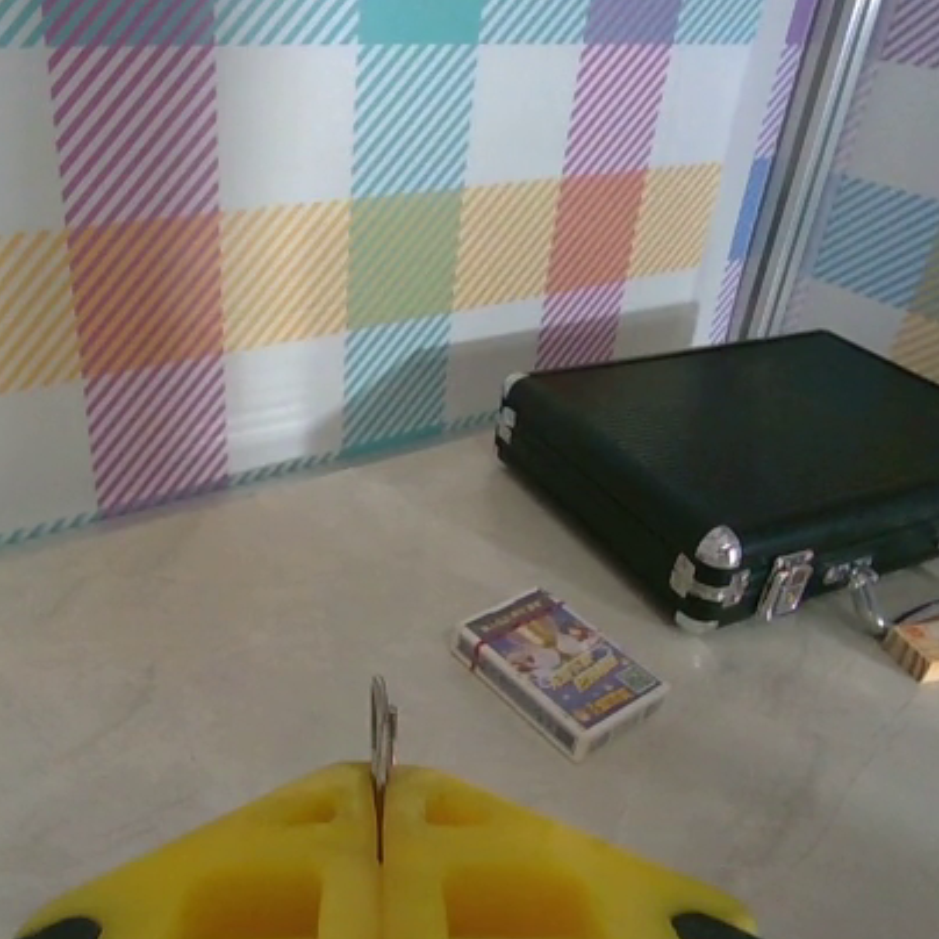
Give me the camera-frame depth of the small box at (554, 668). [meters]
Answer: 0.430 m
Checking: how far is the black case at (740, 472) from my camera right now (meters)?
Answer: 0.498 m
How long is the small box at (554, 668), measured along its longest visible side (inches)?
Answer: 3.4 in
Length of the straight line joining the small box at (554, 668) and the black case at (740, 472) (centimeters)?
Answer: 16.3 cm
